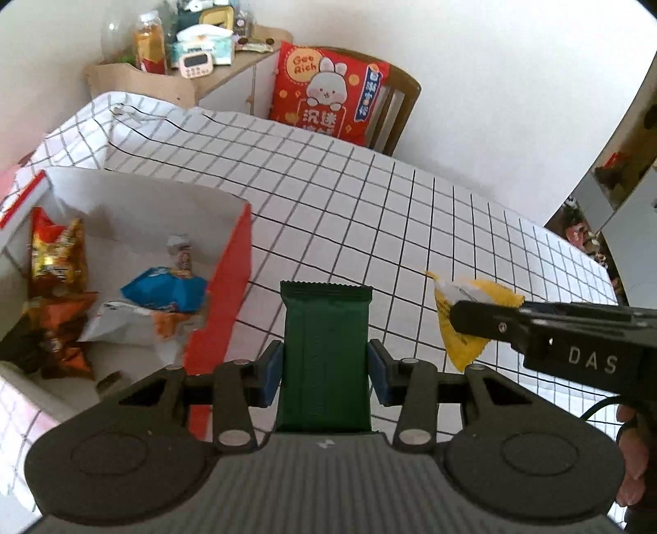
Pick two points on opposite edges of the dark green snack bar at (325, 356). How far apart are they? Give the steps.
Physical size ≈ 3.5 cm
Edges: (284, 356), (366, 357)
Size in pixels = sqrt((366 - 284)^2 + (357 - 356)^2) = 82 px
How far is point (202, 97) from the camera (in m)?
0.511
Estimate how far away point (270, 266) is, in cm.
34.0
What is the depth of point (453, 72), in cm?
80.0
